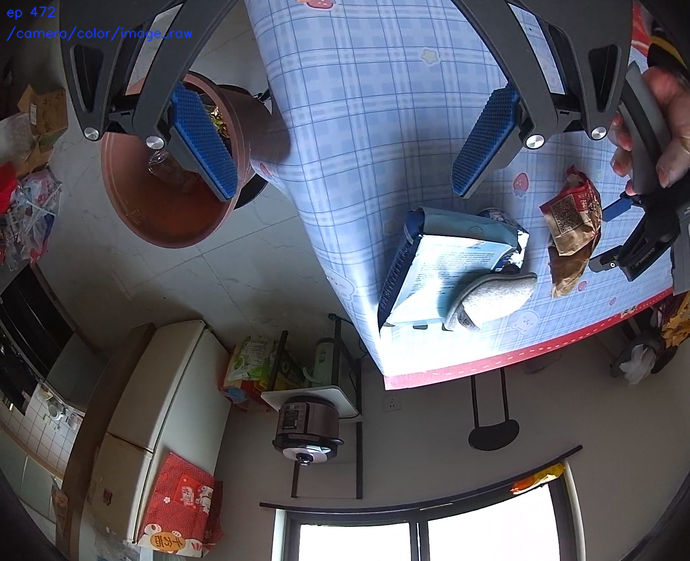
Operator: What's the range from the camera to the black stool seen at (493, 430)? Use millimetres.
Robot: Approx. 811 millimetres.
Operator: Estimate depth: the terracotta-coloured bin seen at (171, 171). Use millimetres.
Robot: Approx. 386 millimetres.
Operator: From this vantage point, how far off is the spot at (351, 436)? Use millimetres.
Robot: Approx. 1190 millimetres.
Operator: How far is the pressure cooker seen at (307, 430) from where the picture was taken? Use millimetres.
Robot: Approx. 907 millimetres.
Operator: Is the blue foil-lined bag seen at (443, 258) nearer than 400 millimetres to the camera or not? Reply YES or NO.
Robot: YES.
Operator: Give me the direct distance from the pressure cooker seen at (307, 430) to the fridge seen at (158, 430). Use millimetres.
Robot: Approx. 707 millimetres.
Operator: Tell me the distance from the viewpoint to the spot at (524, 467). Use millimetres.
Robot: Approx. 724 millimetres.
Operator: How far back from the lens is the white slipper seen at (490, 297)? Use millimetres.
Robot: Approx. 276 millimetres.
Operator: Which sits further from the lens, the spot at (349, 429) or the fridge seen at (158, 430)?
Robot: The spot at (349, 429).
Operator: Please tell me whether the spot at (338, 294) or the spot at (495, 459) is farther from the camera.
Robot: The spot at (495, 459).
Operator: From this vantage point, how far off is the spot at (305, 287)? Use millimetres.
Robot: Approx. 1270 millimetres.
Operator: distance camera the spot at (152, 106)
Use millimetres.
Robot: Approx. 46 millimetres.
